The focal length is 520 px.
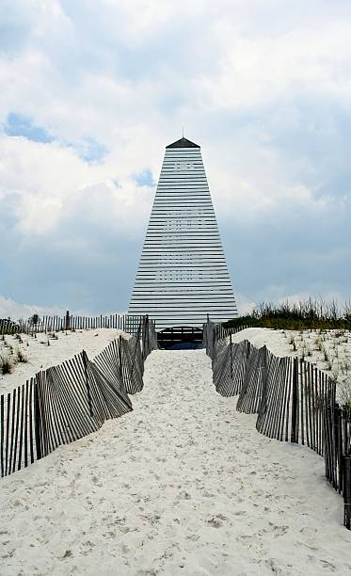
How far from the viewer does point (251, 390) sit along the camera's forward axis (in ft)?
32.7

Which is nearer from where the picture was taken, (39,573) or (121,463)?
(39,573)

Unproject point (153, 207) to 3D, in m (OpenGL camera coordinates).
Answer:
(-1.73, 6.43, -41.50)

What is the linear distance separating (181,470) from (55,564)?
2.66 metres

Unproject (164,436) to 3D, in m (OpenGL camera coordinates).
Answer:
(-0.18, -2.40, -8.39)

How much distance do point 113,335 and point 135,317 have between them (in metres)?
12.7

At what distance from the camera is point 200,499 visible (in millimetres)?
5551

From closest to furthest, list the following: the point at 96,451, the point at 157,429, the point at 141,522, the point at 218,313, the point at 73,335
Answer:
the point at 141,522 < the point at 96,451 < the point at 157,429 < the point at 73,335 < the point at 218,313

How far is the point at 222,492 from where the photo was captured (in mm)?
5789

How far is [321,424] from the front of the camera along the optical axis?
6.56m

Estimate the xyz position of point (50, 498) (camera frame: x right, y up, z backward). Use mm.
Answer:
(-1359, -2283, -5633)

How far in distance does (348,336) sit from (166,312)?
81.1 feet

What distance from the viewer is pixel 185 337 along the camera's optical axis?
103 ft

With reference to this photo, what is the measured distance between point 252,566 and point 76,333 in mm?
18588

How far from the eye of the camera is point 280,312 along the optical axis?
27.0m

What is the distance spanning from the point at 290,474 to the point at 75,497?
8.52 feet

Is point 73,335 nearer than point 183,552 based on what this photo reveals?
No

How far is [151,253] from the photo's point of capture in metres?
39.7

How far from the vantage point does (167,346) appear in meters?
31.0

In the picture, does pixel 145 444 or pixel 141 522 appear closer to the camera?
pixel 141 522

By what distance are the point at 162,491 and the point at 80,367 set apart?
333 centimetres

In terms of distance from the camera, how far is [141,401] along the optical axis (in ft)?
38.3

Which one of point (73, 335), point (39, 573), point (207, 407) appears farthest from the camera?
point (73, 335)
